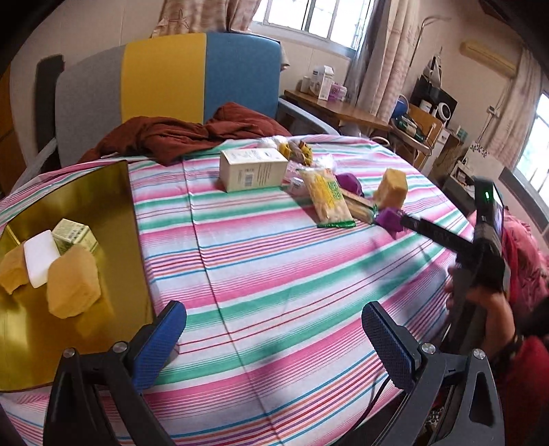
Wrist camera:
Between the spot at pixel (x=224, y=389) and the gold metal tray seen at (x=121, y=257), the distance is 7.1 in.
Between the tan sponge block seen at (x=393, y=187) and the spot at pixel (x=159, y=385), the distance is 16.2 in.
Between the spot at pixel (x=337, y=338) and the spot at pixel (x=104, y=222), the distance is 12.7 in.
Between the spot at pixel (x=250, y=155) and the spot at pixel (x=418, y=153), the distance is 83.6 in.
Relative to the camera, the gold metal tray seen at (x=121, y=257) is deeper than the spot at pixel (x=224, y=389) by 2.6 in.
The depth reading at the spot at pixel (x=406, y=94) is 57.8 in.
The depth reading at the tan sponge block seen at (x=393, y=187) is 12.3 in.
